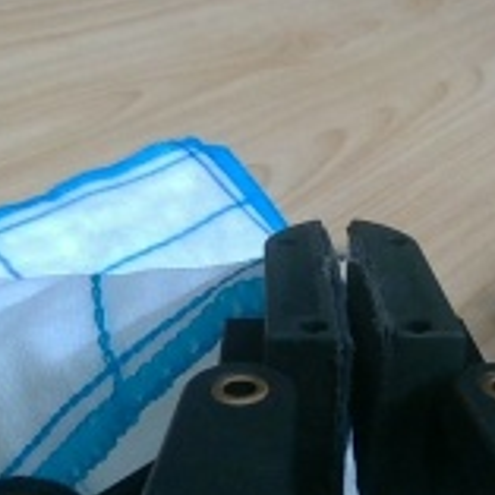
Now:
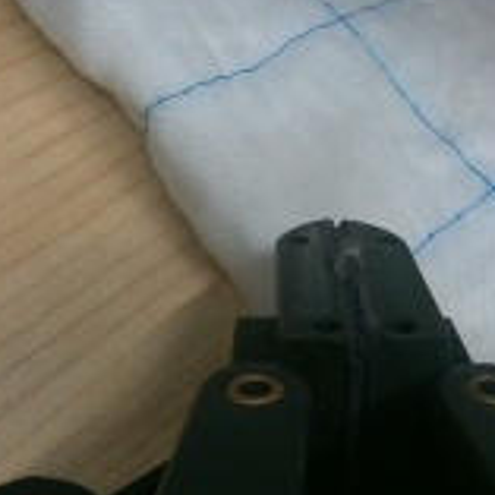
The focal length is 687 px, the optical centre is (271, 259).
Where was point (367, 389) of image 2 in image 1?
moved
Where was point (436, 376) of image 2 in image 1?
on the gripper
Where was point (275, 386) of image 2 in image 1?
on the gripper
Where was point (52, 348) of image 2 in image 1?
out of view
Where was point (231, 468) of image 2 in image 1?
on the gripper
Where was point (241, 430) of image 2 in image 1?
on the gripper
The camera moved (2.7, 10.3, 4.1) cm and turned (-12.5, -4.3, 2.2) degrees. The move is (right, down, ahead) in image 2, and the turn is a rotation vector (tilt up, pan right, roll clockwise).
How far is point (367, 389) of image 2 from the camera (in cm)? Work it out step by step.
Match in image 1: it moved, so can't triangulate
Depth ≈ 7.7 cm
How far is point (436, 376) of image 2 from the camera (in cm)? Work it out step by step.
Match in image 1: it moves with the camera, so can't triangulate
Depth ≈ 7.6 cm
